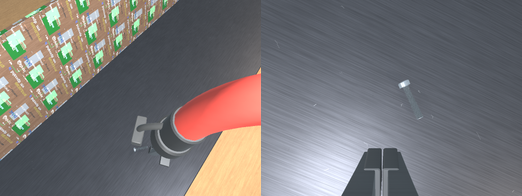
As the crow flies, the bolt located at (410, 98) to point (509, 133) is 12.6 centimeters.
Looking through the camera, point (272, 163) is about 19.2 centimeters away.
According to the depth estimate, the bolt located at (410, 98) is 20.6 centimeters from the camera.
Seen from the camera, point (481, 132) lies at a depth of 22.3 centimeters.
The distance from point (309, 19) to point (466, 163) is 23.2 centimeters.
